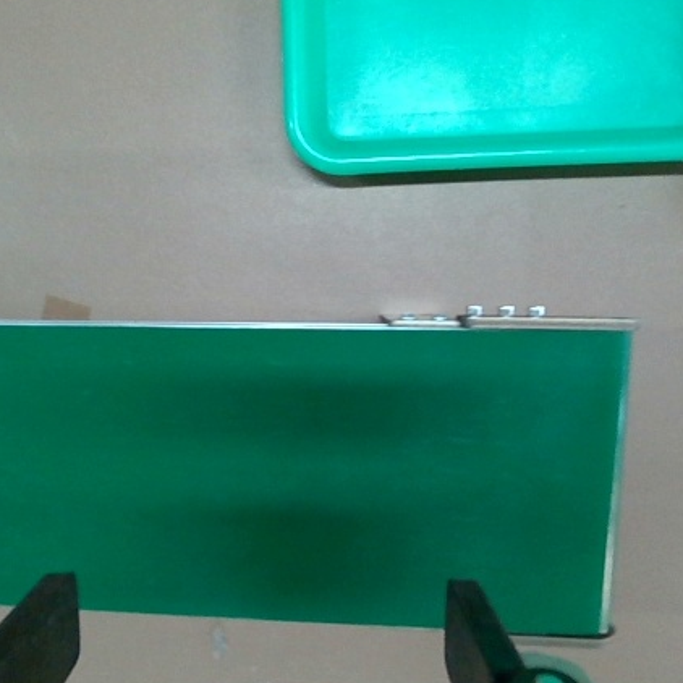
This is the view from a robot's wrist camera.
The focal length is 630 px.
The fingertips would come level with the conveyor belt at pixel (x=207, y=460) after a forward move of 143 mm.
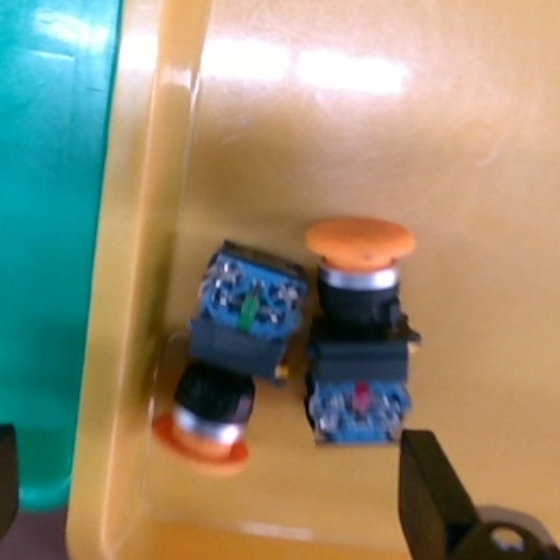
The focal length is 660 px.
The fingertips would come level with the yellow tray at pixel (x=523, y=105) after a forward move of 90 mm.
